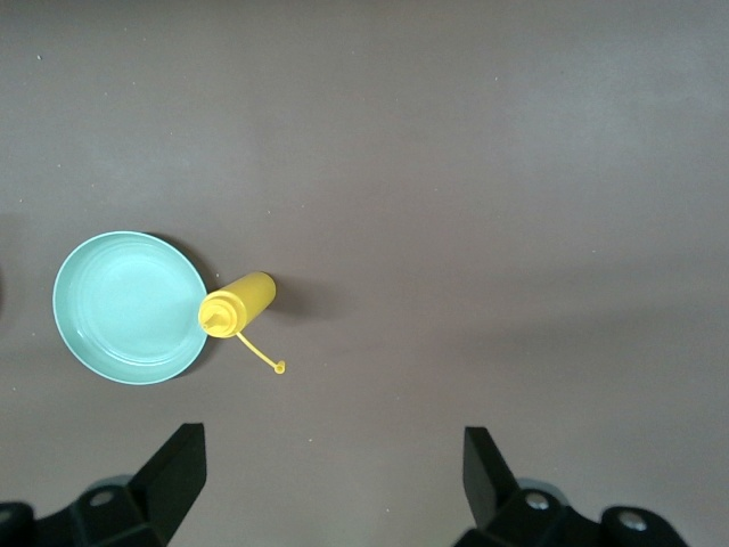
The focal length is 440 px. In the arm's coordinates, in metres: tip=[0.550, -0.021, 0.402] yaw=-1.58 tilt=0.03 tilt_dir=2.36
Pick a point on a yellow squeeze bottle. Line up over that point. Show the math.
Yellow squeeze bottle: pixel (229, 308)
Spot straight below the gripper: (363, 278)
Offset right in the image ≈ -0.124 m
Offset up in the image ≈ -0.006 m
Image right, in the arm's axes = (cos(yaw), sin(yaw)) = (cos(-1.58), sin(-1.58)) = (-0.009, -1.000)
Image up, in the arm's axes = (-sin(yaw), cos(yaw)) = (1.000, -0.009)
Move = offset right × image right + offset up × image up = -0.124 × (-0.009, -1.000) + (-0.006) × (1.000, -0.009) = (-0.005, 0.124) m
New position = tip + move = (0.550, -0.021) + (-0.005, 0.124) = (0.545, 0.103) m
Length of the move = √((-0.005)² + 0.124²) = 0.124 m
Lined up already (within 0.02 m)? 0.124 ≥ 0.02, so no
